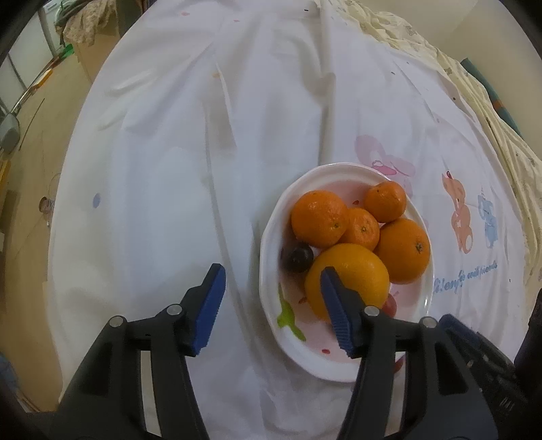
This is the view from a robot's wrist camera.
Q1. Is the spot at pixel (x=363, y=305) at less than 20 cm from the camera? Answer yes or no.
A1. yes

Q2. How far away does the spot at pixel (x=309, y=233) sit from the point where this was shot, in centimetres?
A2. 14.4 cm

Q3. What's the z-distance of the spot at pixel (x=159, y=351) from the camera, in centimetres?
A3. 5.6 cm

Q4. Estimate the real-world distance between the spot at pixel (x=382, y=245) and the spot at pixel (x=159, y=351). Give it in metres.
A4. 0.177 m

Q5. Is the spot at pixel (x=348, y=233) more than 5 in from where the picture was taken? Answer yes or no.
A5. yes

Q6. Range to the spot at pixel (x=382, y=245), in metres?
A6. 0.164 m

